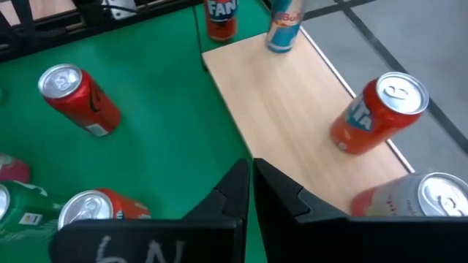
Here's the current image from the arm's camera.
Query: I'd like to know the width of the red can near (72, 93). In mm, please. Just the number.
Result: 58
Query: Estimate the physical length of the red can near (72, 93) from the picture. In mm, please. Just the number.
Result: 125
Query: For the log: distance between the pink can near (13, 168) and the red can near (72, 93), in mm? Just the number.
Result: 158
Query: Looking at this photo, what's the depth of the red can near (72, 93), in mm? Just the number.
Result: 303
Query: Distance of the pink-and-white can near (429, 194) from the lens, in mm? Just the number.
Result: 210
Query: What depth would a depth sensor at the camera report for the red-white can near (98, 204), in mm? Just the number.
Result: 249
